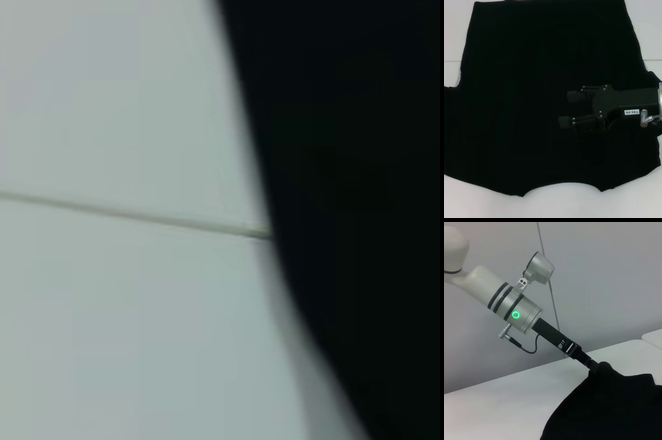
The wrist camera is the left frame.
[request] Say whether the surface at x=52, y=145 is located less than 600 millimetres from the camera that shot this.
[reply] yes
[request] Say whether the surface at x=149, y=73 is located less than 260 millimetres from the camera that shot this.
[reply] no
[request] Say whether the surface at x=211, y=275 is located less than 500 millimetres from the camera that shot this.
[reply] yes
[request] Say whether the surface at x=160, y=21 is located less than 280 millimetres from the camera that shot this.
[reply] no
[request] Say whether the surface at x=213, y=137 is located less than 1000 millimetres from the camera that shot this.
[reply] yes
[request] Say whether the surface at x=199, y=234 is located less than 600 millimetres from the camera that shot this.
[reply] yes
